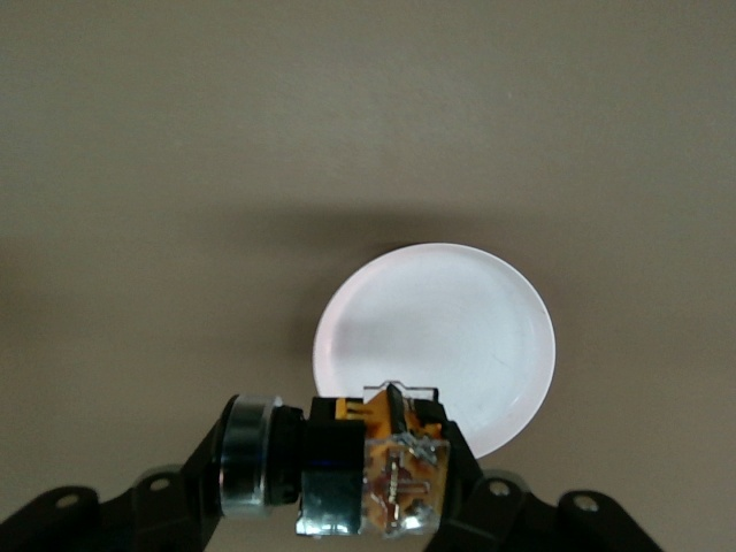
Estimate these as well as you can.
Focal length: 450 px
How far off is the orange switch near (403,485) from pixel (441,328)? A rough figure will do.
Answer: approximately 24 centimetres
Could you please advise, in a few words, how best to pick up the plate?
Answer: Grip the rim gently, keeping it level.
Relative to the camera, is pixel (476,314) nearer than the orange switch near (403,485)? Write 1 for yes and 0 for no.
Answer: 0
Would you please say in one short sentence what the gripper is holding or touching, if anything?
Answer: The gripper is holding a small device with black, silvery, orange and clear parts.
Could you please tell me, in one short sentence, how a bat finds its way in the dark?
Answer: Many bats use echolocation, listening for the echoes of their own calls.
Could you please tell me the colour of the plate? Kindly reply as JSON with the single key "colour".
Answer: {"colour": "white"}
Estimate depth: pixel (166,223). A rough figure will do.
Answer: approximately 34 centimetres
What's the depth to pixel (441,328)? A rough figure will do.
Answer: approximately 35 centimetres
